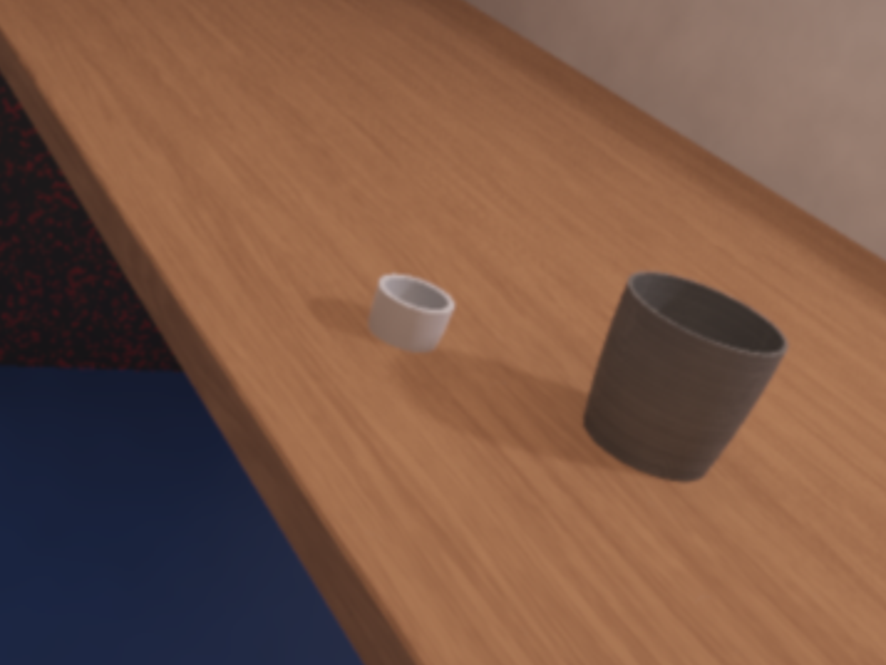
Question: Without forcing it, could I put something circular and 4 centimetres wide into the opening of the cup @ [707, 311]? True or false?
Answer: true

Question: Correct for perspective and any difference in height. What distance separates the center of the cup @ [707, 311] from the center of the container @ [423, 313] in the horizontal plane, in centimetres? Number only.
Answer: 16

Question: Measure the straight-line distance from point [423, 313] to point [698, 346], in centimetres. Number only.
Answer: 16

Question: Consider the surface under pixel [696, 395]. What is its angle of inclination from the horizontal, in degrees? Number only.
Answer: 86

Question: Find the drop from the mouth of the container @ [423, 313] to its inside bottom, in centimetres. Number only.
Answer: 2

